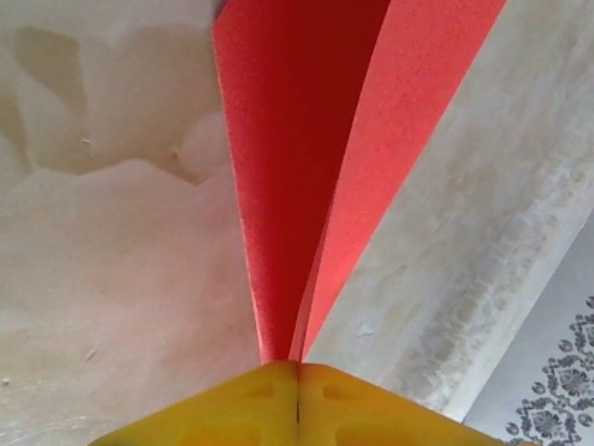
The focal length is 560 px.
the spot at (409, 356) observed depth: 11.9 inches
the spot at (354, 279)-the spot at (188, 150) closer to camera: the spot at (188, 150)
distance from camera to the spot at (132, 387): 5.0 inches
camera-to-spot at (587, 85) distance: 11.7 inches
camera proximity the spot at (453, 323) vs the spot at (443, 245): the spot at (443, 245)
